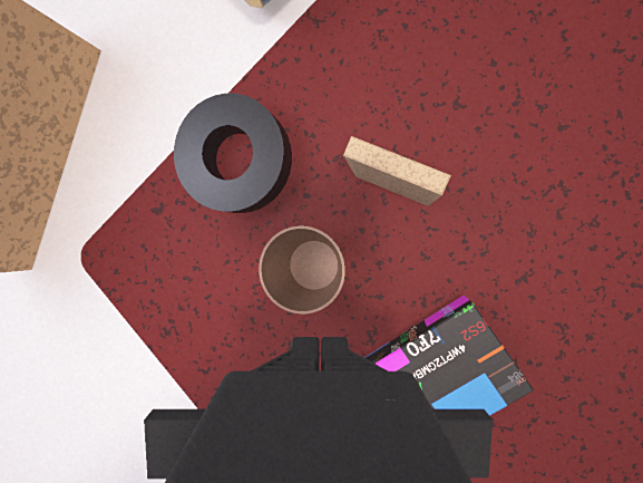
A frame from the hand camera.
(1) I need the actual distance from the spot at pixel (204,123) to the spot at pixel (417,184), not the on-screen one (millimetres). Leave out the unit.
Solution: 136
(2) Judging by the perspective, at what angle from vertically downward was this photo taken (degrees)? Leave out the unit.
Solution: 10
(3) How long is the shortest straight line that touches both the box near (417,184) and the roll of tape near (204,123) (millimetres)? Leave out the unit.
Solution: 41
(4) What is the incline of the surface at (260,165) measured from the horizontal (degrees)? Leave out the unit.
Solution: 0
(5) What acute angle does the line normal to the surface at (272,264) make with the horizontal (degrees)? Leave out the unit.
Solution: 11
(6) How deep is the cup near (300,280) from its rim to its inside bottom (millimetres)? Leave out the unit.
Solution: 34
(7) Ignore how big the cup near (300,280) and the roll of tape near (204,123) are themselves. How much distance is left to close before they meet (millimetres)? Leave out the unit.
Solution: 27
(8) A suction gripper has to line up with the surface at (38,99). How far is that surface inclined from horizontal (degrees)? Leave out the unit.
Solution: 90
